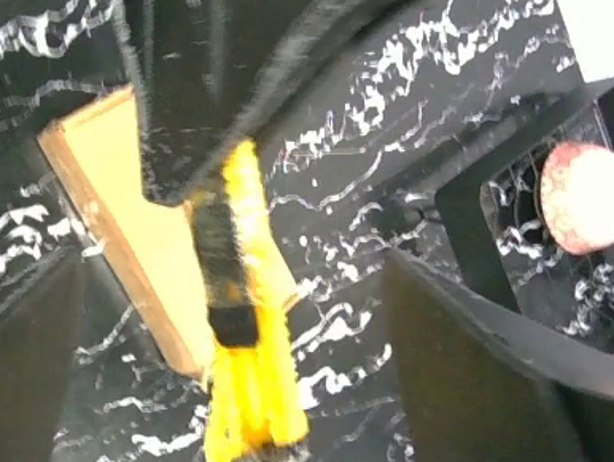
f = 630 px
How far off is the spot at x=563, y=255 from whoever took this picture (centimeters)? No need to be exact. 71 cm, roughly.
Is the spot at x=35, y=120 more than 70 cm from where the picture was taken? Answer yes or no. no
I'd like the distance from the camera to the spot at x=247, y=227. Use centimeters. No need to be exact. It's 16 cm away.
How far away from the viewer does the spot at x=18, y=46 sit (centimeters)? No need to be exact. The spot at x=18, y=46 sits about 37 cm away.
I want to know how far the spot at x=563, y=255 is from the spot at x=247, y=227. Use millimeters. Somewhere around 625 mm.
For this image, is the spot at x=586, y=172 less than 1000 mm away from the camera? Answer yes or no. yes
